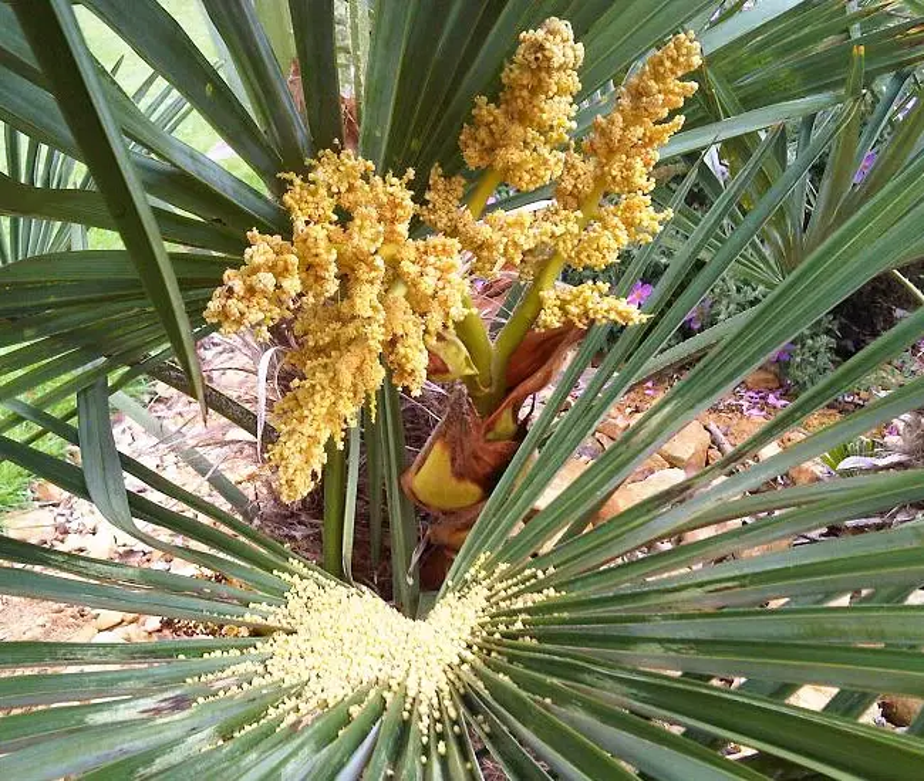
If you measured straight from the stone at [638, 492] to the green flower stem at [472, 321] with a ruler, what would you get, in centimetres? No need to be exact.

57 centimetres

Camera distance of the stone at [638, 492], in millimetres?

1201 millimetres

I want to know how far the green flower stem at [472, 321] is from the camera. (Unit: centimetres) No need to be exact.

67 centimetres

